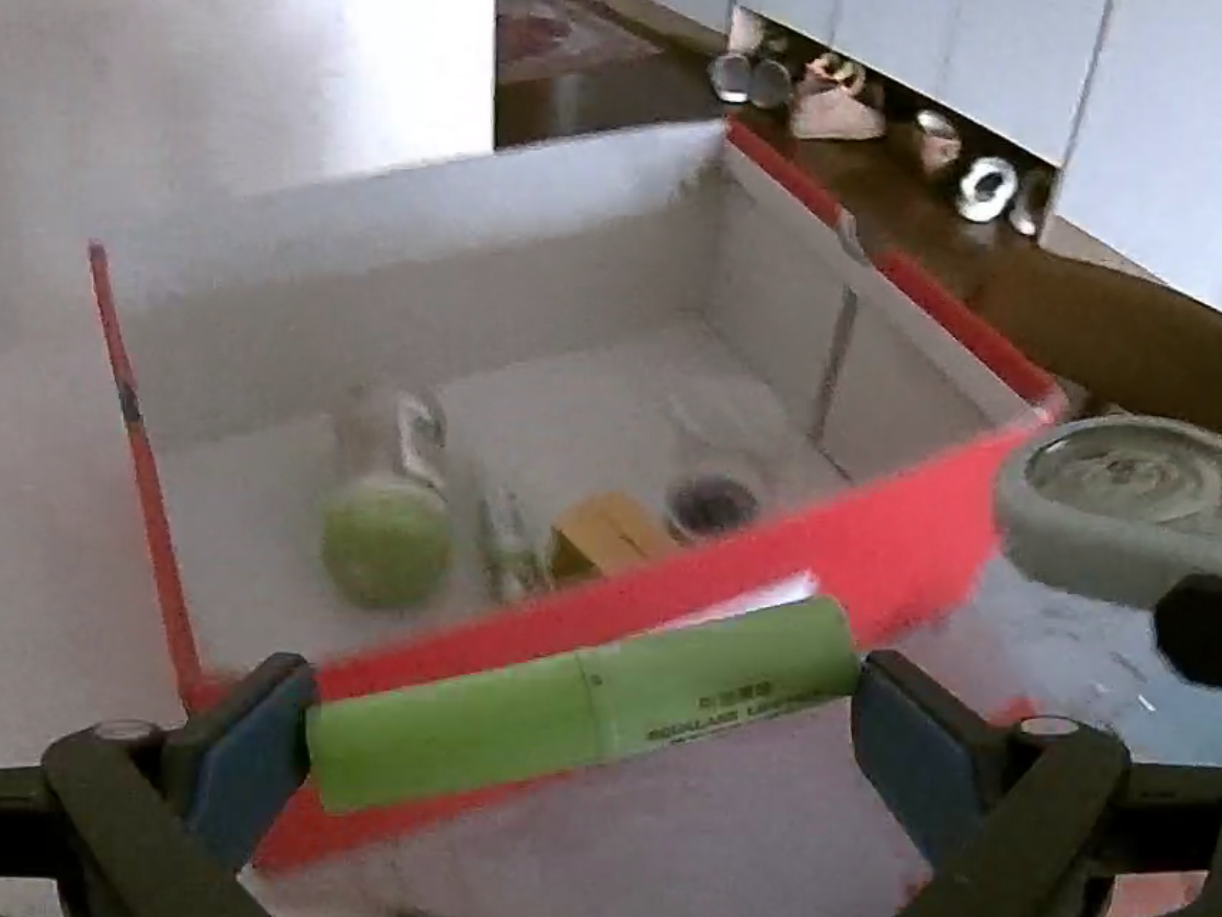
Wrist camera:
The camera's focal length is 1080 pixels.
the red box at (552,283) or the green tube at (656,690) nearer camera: The green tube.
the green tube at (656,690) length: 7 centimetres.
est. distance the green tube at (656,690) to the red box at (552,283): 33 centimetres.
